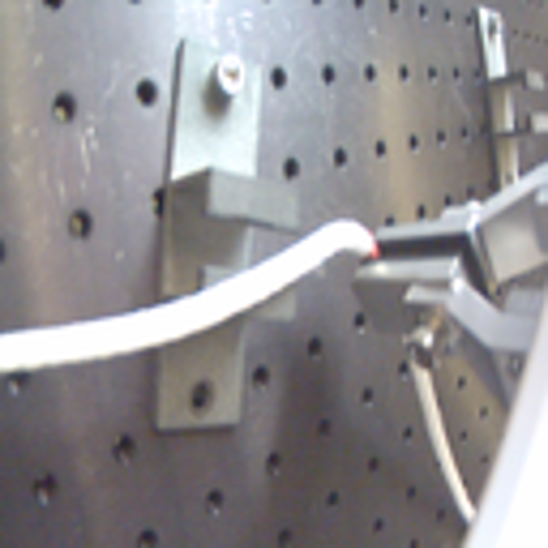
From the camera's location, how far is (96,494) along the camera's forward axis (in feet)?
0.381

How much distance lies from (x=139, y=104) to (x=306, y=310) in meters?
0.079

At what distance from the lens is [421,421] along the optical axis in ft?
0.685

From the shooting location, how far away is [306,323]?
0.530ft

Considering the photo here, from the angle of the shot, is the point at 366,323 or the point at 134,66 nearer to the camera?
the point at 134,66

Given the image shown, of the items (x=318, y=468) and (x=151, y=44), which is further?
(x=318, y=468)

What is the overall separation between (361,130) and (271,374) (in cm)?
8.3

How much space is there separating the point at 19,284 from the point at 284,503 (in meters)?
0.107

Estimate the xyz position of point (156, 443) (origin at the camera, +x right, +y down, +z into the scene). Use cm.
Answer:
(-3.6, 3.7, 12.8)

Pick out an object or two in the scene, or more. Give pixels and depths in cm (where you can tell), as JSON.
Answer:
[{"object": "upright clip", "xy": [216, 237], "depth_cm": 13.4}, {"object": "cable", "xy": [194, 318]}]

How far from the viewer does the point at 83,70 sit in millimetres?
112

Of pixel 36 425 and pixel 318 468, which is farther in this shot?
pixel 318 468

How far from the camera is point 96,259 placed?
0.116 metres

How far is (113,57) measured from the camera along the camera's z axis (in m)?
0.117

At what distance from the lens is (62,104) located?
0.378ft

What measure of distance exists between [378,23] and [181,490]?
0.533 ft

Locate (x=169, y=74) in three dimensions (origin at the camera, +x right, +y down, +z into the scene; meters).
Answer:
(-0.033, -0.046, 0.127)

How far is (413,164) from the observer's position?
19.9cm
